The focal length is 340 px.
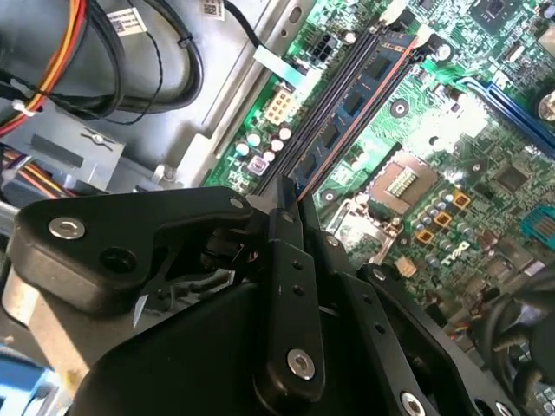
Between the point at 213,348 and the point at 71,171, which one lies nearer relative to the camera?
the point at 213,348

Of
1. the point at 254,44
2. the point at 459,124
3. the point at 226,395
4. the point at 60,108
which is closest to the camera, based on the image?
the point at 226,395

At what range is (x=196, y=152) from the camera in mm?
234

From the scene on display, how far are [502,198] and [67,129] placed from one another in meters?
0.291

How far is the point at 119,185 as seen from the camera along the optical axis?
207 mm

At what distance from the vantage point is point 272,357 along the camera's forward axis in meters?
0.061

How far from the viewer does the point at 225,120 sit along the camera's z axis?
9.00 inches

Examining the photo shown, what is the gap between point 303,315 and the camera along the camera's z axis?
7.4cm

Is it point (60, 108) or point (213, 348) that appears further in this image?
point (60, 108)

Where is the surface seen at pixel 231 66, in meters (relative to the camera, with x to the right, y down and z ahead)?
(-0.029, -0.090, 0.217)

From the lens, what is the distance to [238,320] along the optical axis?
2.98 inches

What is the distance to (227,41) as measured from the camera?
8.27 inches

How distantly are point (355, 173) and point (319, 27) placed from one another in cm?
9.7

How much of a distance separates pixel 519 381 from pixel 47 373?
250 millimetres

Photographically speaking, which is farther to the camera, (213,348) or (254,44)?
(254,44)

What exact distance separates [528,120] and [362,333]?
223 millimetres

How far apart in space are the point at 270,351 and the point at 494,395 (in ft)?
0.193

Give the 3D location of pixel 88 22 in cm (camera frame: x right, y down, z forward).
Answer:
(-9.0, -8.9, 16.2)

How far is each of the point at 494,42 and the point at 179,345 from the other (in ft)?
0.781

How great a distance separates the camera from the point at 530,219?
0.262 metres

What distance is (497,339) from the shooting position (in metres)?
0.230

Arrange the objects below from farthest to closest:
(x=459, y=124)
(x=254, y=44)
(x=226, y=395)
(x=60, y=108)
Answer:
(x=459, y=124)
(x=254, y=44)
(x=60, y=108)
(x=226, y=395)

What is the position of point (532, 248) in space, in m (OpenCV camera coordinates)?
(0.190, 0.030, 0.252)
